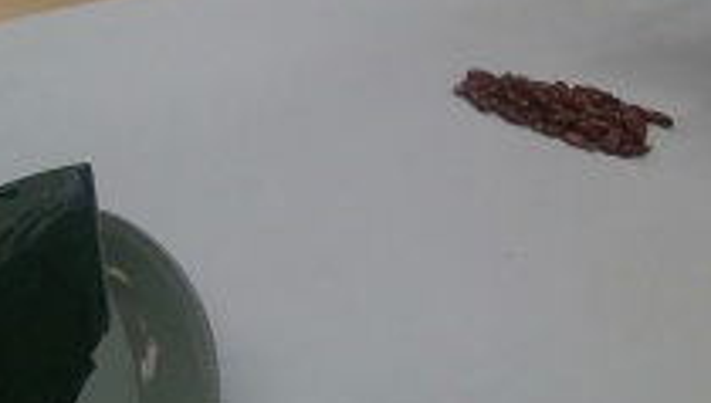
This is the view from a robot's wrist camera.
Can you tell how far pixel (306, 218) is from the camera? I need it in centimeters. about 28.2 cm
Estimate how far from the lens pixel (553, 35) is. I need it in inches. about 18.1 in
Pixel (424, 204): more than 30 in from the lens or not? no
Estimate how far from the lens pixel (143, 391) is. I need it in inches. about 8.0 in
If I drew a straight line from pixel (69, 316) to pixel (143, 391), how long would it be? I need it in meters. about 0.128 m
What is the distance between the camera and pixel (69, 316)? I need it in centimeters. about 8.3 cm
